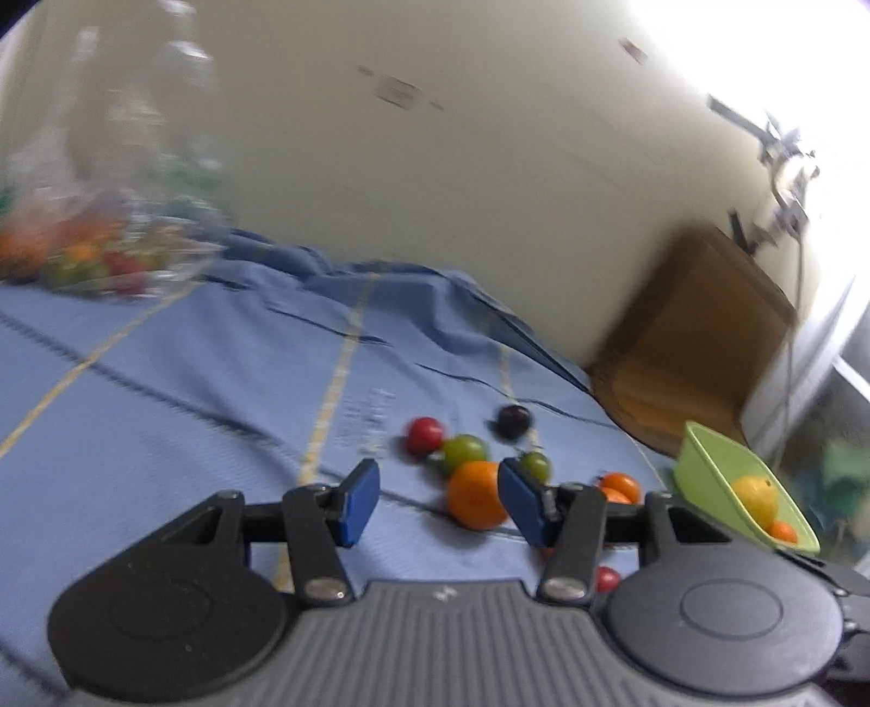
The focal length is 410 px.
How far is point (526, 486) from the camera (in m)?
0.12
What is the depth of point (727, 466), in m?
0.40
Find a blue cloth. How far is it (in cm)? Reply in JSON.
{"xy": [210, 398], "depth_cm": 19.9}
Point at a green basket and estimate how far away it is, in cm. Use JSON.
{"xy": [708, 479], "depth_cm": 30.8}
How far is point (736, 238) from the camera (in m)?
0.44
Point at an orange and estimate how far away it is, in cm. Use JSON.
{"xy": [476, 507], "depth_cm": 20.0}
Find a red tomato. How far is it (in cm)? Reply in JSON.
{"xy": [424, 438], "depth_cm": 23.8}
